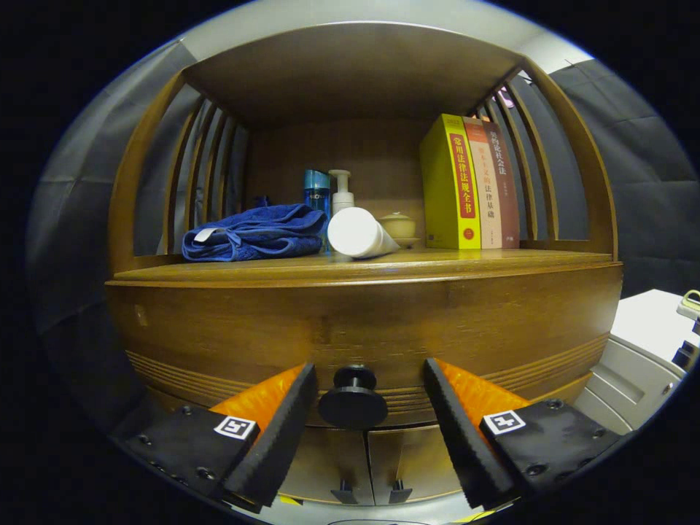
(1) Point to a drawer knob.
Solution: (353,398)
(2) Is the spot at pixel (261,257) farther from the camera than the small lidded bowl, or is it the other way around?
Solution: The small lidded bowl
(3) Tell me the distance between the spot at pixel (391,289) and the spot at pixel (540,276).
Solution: Approx. 11.9 cm
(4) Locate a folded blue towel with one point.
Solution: (254,233)
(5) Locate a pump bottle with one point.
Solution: (342,191)
